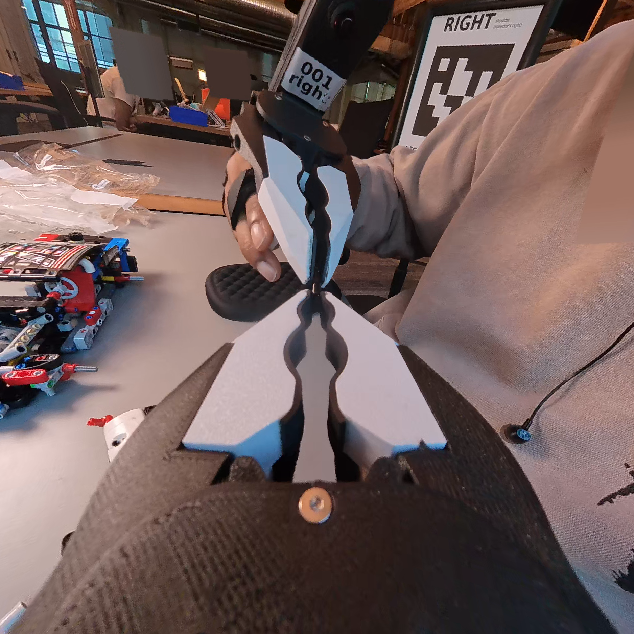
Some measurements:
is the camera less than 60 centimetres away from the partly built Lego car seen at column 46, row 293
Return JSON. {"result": true}
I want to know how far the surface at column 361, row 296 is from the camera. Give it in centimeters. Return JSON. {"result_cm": 56.3}
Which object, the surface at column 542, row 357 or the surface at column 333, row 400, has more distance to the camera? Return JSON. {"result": "surface at column 542, row 357"}
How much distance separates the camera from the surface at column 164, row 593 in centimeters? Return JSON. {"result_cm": 4.0}
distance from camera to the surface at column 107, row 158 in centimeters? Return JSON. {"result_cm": 81.0}
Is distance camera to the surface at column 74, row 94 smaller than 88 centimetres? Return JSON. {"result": false}
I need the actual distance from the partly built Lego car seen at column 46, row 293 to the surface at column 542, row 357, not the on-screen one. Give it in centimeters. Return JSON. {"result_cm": 41.1}
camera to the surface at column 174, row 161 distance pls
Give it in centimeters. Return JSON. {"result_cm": 93.7}
